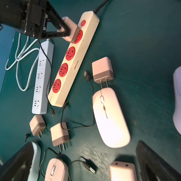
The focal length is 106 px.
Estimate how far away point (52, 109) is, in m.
0.317
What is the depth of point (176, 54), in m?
0.187
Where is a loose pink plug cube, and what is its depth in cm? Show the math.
Location: (102, 69)
Endpoints: (99, 59), (105, 81)
Apparent size = √((105 - 99)² + (81 - 59)²) = 23 px
Real size ≈ 4.9 cm
Depth = focal length · real size / apparent size = 106 · 4.9 / 23 = 22.6 cm
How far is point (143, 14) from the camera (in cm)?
23.0
